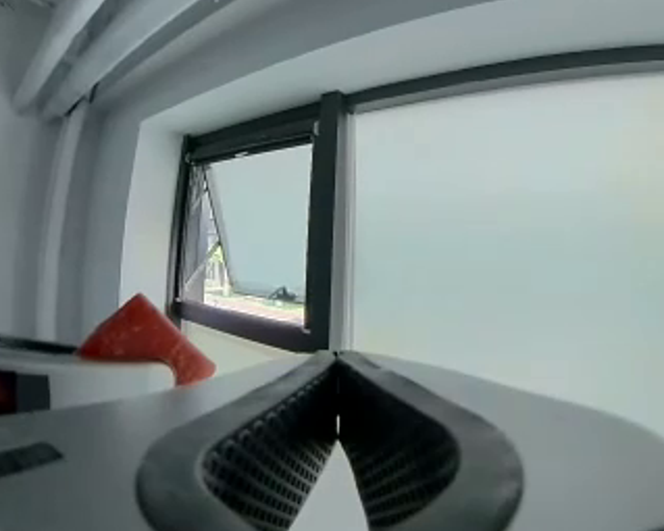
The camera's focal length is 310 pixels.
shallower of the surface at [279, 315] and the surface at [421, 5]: The surface at [421, 5].
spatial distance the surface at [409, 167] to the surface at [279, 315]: 0.88 m.
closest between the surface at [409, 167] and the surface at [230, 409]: The surface at [230, 409].
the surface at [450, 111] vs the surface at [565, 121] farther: The surface at [450, 111].
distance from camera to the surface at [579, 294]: 0.73 m.
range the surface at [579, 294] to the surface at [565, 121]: 0.48 m.
